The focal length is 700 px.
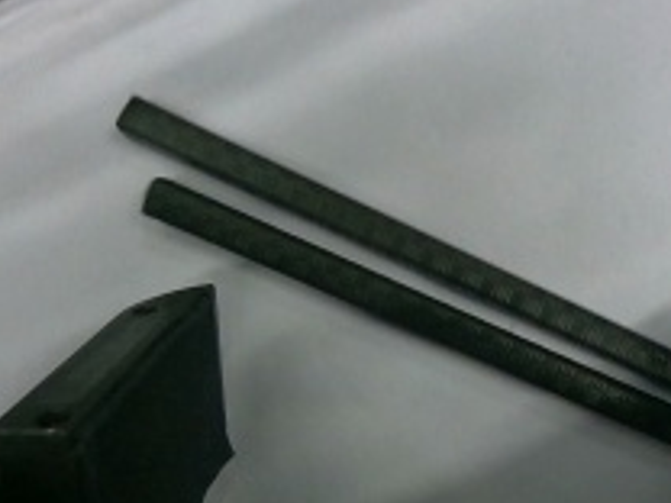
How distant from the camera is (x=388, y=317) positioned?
4.31 inches

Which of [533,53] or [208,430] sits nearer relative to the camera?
[208,430]

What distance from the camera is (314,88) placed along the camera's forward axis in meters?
0.121

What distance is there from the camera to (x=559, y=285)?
4.26 inches

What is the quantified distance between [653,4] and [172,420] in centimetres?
10.2

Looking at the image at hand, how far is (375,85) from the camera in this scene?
12.0 cm

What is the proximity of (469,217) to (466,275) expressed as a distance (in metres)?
0.011

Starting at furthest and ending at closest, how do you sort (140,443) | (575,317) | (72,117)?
(72,117)
(575,317)
(140,443)

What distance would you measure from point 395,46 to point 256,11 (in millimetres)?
25

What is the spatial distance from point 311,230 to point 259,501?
0.043 meters

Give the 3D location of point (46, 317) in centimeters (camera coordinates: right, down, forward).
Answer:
(-4.6, 1.1, 11.8)

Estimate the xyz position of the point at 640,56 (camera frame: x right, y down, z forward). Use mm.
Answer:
(52, -33, 115)

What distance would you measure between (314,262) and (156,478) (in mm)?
45

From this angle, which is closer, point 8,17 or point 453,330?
point 453,330

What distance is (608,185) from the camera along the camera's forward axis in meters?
0.111

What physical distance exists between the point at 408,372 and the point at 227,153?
0.045 metres

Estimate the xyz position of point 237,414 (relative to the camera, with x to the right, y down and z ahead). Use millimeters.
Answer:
(-15, 26, 110)

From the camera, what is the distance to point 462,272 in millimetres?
108

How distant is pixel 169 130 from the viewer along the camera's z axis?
4.68 inches

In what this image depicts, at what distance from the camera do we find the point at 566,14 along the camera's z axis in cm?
11.9

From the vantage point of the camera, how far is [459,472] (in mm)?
104

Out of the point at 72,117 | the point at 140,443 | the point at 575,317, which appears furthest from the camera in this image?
the point at 72,117

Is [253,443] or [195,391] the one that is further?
[253,443]
